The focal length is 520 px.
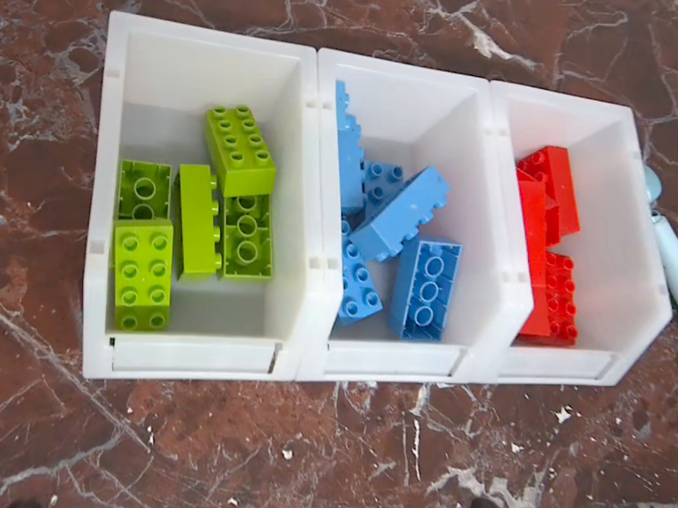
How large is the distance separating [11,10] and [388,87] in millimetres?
256

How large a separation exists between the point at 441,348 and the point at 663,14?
46.6cm

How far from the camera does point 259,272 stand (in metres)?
0.33

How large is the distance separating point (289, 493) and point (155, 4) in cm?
32.7

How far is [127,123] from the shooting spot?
0.33 metres

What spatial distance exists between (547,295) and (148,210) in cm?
29.4

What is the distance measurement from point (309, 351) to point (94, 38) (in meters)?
0.25

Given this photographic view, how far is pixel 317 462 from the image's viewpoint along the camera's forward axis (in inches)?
13.20

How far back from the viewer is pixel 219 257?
30.7cm

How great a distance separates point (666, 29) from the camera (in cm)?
58.9

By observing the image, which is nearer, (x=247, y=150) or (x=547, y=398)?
(x=247, y=150)

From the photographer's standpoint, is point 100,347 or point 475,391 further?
point 475,391

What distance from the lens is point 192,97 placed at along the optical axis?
12.92 inches

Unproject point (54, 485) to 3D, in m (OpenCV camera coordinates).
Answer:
(-0.159, 0.121, 0.268)

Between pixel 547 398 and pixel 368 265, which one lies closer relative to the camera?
pixel 368 265

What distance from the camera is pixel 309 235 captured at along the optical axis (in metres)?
0.28

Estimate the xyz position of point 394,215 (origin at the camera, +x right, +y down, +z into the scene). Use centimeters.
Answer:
(3.1, -2.3, 32.9)

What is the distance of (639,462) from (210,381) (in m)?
0.34

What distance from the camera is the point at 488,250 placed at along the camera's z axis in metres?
0.34

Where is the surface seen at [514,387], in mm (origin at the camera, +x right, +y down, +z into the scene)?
(124, 91, 411)

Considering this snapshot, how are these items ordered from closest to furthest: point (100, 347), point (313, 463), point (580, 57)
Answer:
point (100, 347), point (313, 463), point (580, 57)

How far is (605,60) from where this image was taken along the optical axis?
0.54 m

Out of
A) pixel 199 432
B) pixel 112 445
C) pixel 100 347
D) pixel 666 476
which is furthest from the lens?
pixel 666 476
